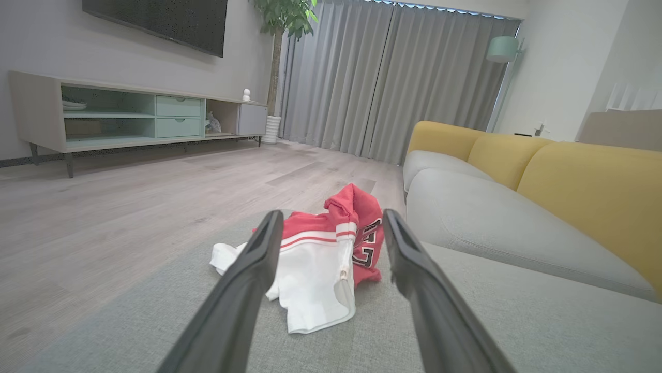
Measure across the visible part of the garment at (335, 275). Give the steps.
Actual size: about 12.9 cm
Endpoints: (304, 213), (354, 312)
Size in pixels = sqrt((354 - 304)^2 + (312 - 213)^2) = 111 px
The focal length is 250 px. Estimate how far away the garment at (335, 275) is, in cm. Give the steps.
Depth = focal length * actual size / size in pixels = 250 * 12.9 / 111 = 29.1 cm
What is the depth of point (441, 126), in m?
2.683
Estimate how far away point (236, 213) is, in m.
1.271
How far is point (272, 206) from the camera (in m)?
1.435
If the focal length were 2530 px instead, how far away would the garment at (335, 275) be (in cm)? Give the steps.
Depth = focal length * actual size / size in pixels = 2530 * 12.9 / 111 = 294.0 cm
